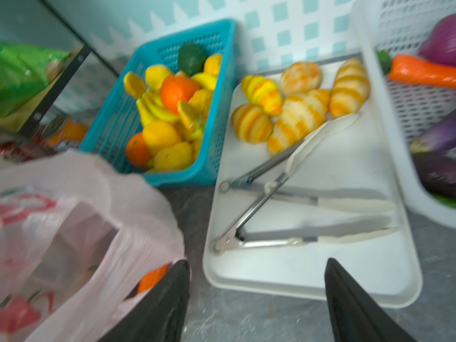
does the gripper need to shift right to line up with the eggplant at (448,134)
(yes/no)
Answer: yes
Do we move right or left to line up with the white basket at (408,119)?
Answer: right
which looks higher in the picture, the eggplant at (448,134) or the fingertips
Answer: the eggplant at (448,134)
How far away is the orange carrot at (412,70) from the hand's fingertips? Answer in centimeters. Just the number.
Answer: 36.8
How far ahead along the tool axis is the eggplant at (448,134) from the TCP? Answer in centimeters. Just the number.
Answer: 16.3
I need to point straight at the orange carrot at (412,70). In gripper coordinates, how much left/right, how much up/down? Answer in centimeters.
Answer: 24.7 right and 7.5 up
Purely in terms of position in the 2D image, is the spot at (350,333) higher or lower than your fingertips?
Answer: lower
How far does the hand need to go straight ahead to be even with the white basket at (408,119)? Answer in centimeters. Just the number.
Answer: 23.0
